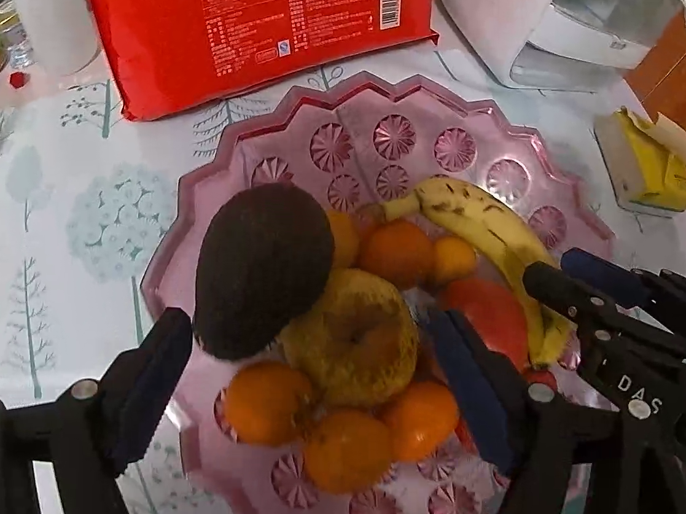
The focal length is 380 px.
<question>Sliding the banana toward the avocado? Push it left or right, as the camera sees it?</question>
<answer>Left.</answer>
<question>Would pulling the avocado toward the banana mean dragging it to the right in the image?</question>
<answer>Yes.</answer>
